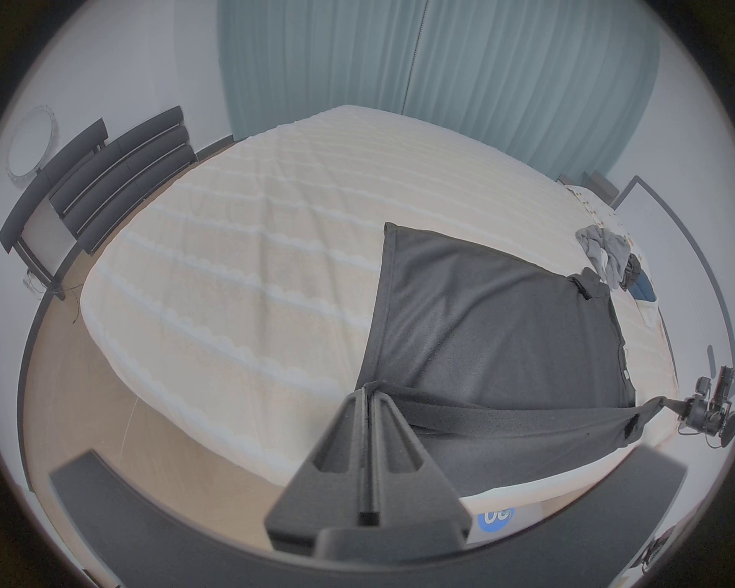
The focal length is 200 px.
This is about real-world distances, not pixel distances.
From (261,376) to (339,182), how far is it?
1.124ft

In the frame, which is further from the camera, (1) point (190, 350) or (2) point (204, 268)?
(2) point (204, 268)

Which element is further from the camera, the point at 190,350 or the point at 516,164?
the point at 516,164

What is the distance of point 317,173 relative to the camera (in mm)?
353

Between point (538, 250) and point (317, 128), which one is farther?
point (317, 128)

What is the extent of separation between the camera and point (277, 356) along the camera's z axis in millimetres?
174

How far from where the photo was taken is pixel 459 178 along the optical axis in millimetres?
439

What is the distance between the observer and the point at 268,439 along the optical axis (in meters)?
0.137

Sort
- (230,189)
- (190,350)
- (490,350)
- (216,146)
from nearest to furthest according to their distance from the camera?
(190,350) → (490,350) → (230,189) → (216,146)

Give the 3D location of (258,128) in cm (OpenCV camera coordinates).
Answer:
(-114.3, -175.6, 154.6)

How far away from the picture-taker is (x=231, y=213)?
0.265m

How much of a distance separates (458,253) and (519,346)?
15.2 centimetres

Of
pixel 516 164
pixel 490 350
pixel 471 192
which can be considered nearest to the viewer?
pixel 490 350

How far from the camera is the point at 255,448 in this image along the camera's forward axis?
132mm

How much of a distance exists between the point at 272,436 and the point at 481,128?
181.5 cm

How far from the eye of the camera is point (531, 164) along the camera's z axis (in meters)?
1.079

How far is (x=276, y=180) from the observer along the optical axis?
0.325m

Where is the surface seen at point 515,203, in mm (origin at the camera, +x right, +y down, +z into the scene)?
(412, -251, 439)

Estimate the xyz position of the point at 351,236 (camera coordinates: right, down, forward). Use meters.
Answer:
(-0.022, -0.079, 0.268)

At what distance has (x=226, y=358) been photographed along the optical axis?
0.163m

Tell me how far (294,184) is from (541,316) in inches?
18.25

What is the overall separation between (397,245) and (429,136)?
0.723 meters

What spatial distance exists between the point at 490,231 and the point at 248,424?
1.501 feet
